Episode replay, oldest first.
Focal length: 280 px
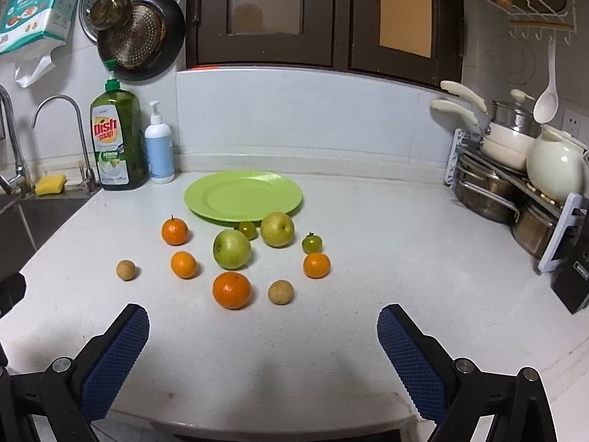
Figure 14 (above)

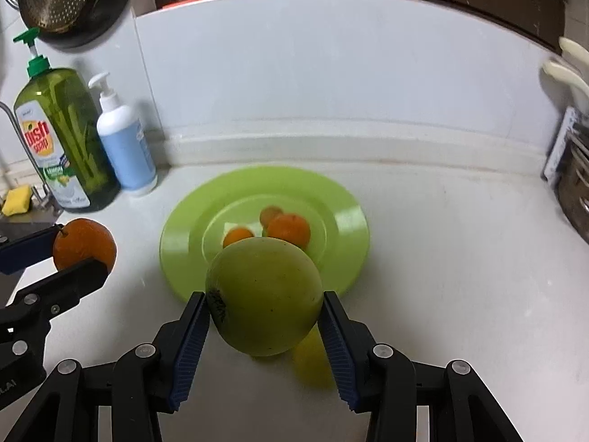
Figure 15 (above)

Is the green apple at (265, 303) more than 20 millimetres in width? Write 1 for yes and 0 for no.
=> 1
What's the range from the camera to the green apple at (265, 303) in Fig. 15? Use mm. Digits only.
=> 92
